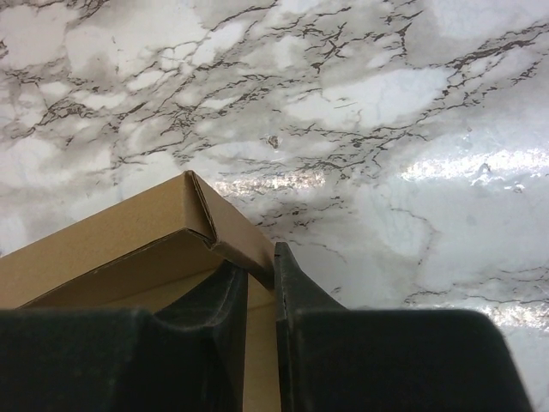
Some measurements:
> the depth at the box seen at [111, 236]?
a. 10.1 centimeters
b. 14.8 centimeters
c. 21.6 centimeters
a
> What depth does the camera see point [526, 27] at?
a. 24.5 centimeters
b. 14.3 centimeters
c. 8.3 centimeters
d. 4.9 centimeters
b
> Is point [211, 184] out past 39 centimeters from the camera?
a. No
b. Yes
a
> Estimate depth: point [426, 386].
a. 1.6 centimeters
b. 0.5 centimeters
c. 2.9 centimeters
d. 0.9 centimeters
c
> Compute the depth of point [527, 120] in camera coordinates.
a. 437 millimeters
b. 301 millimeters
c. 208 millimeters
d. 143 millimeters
d
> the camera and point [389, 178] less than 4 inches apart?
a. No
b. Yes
a
